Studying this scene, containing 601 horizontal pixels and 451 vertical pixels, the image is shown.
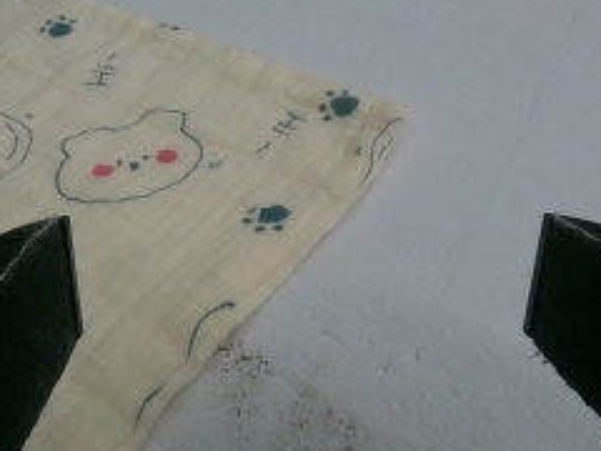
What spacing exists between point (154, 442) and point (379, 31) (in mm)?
207

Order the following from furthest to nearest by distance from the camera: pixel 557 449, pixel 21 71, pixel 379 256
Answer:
pixel 21 71 > pixel 379 256 > pixel 557 449

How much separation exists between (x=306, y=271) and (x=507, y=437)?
7.1 centimetres

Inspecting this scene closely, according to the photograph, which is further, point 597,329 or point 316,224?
point 316,224

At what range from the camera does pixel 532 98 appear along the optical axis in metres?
0.233

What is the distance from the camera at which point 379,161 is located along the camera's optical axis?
8.17 inches

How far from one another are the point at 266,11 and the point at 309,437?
8.19 inches

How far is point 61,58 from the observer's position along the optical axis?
0.244 metres

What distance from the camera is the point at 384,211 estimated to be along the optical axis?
192 mm

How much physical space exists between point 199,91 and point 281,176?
0.062m

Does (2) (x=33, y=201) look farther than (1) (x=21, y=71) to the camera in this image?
No

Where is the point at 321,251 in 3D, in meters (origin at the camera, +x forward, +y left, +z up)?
(0.181, -0.006, -0.009)

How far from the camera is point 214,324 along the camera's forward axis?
6.40 inches

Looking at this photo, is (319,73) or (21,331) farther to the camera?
(319,73)

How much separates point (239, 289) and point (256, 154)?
61mm

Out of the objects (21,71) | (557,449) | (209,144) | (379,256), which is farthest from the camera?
(21,71)

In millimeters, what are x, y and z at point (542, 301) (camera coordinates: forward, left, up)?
(99, -41, -13)

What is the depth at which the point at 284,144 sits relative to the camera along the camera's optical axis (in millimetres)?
212

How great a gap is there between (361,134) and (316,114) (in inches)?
0.82

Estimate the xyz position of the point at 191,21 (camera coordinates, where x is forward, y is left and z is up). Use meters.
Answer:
(0.265, 0.054, 0.102)

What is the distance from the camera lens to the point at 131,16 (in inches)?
10.55

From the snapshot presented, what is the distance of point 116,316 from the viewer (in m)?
0.162

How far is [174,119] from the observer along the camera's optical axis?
0.720 ft
